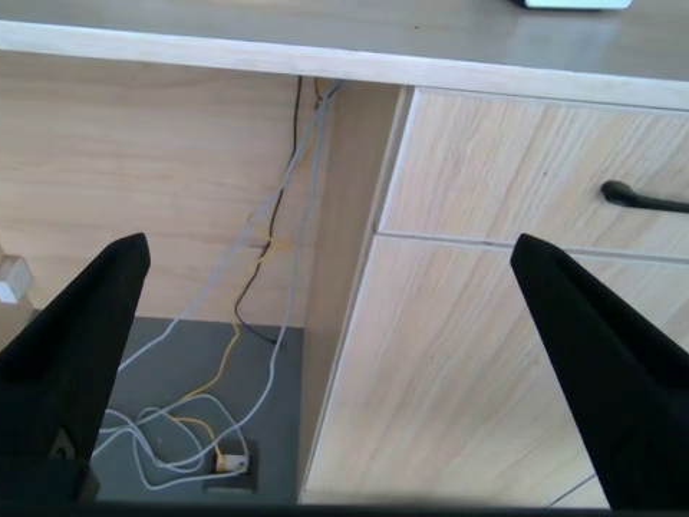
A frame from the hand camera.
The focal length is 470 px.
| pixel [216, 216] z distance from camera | 103.2 cm |
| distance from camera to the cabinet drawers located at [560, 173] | 33.4 cm |
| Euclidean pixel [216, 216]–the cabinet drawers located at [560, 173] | 81.3 cm |
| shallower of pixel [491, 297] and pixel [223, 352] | Pixel [491, 297] |
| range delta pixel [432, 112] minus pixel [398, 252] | -9.0 cm |
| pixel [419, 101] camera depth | 29.0 cm |
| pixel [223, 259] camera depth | 112.6 cm |
